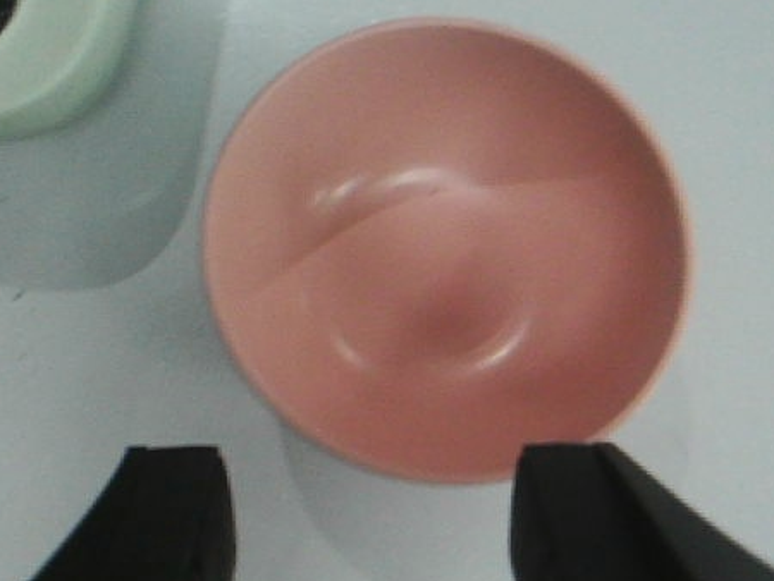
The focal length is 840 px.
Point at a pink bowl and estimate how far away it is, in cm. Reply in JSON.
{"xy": [448, 253], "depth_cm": 28.2}
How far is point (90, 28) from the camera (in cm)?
25.1
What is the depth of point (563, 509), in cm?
10.0
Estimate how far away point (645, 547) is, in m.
0.092
